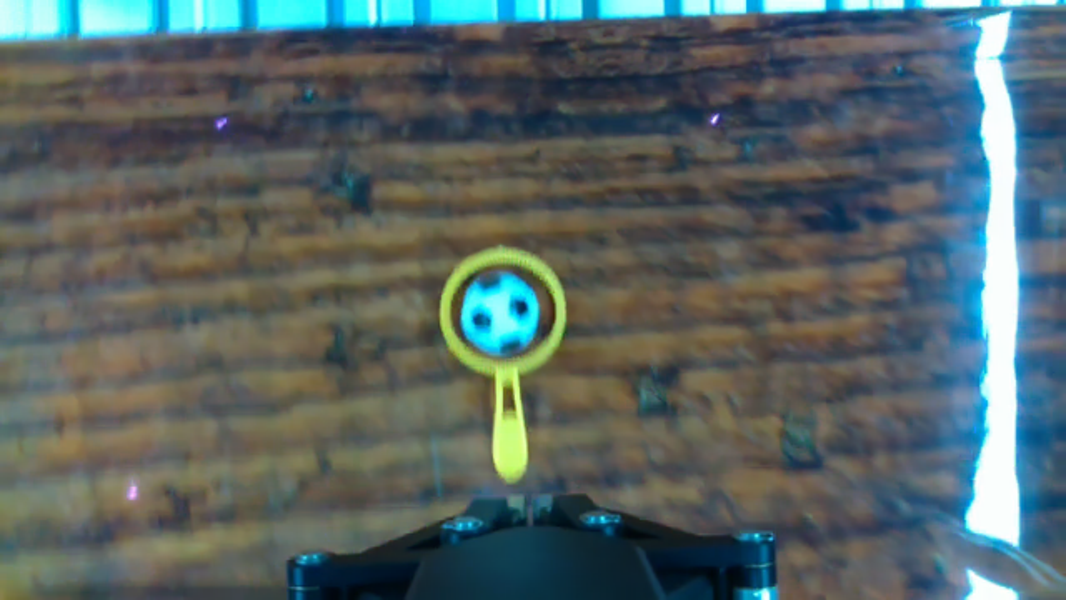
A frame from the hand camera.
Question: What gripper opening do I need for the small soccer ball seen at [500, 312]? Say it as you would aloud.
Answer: Four centimetres.

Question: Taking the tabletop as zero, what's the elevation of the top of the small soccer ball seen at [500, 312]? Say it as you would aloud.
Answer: Three centimetres.

